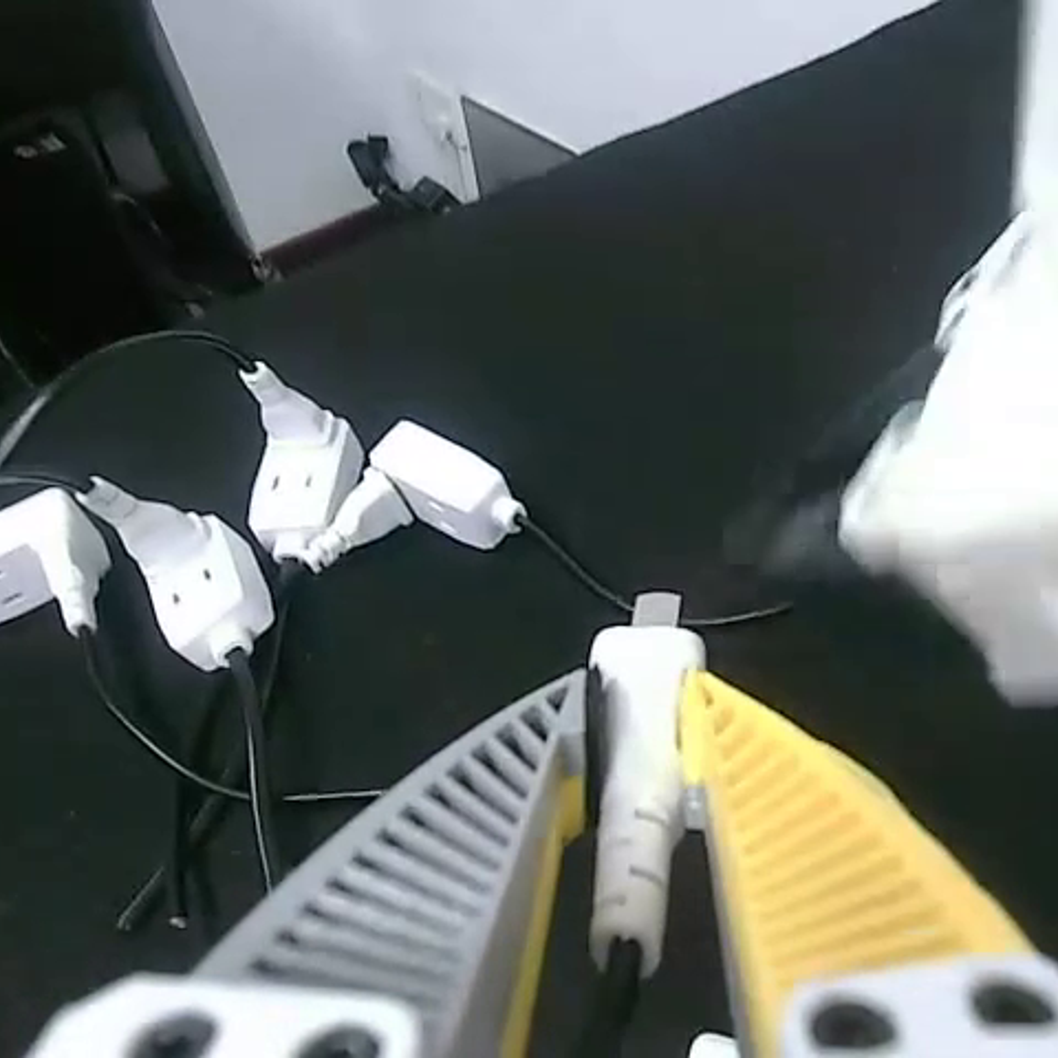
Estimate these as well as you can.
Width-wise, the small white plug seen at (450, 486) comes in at 3cm.
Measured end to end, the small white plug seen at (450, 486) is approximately 6cm.
